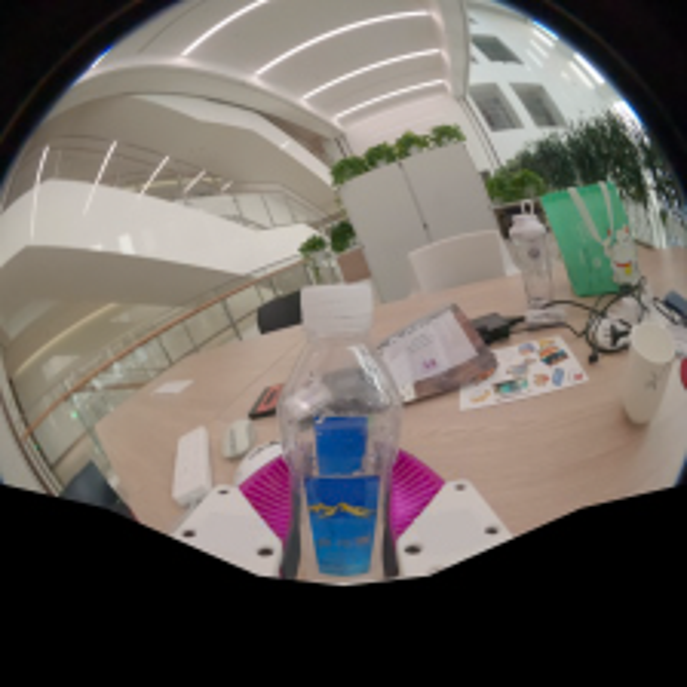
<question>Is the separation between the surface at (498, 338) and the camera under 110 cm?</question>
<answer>yes</answer>
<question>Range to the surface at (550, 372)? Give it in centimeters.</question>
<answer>About 31.5 cm from the camera.</answer>
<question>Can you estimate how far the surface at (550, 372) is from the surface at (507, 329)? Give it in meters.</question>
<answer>Looks like 0.155 m.</answer>
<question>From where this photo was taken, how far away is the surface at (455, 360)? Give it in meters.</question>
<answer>Close to 0.427 m.</answer>
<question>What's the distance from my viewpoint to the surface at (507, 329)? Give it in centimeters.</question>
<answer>It's roughly 45.3 cm from the lens.</answer>
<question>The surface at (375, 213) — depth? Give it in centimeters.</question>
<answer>Around 268.6 cm.</answer>
